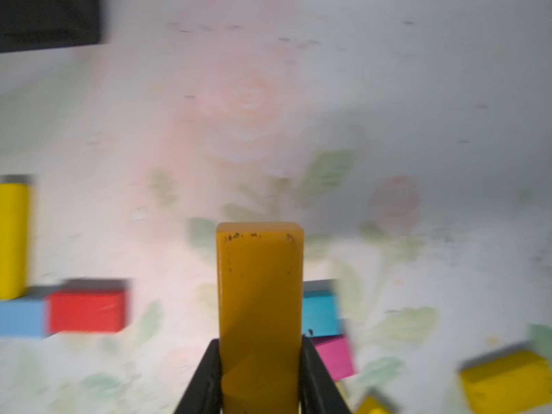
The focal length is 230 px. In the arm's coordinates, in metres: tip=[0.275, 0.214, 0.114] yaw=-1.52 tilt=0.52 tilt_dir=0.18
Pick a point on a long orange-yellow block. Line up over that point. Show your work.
Long orange-yellow block: at (260, 286)
Going straight down, the gripper lands at: (253, 345)
Gap right in the image ≈ 0.003 m
Gap up in the image ≈ 0.027 m
Image right, in the arm's axes = (cos(yaw), sin(yaw)) = (cos(-1.52), sin(-1.52)) = (0.051, -0.999)
Image up, in the arm's axes = (-sin(yaw), cos(yaw)) = (0.999, 0.051)
Move = gap right × image right + gap up × image up = 0.003 × (0.051, -0.999) + 0.027 × (0.999, 0.051) = (0.027, -0.002) m
Goal = tip + move = (0.275, 0.214) + (0.027, -0.002) = (0.302, 0.212) m
Length of the move = √(0.027² + (-0.002)²) = 0.027 m
Lined up before the move (within 0.02 m)? 0.027 ≥ 0.02, so no
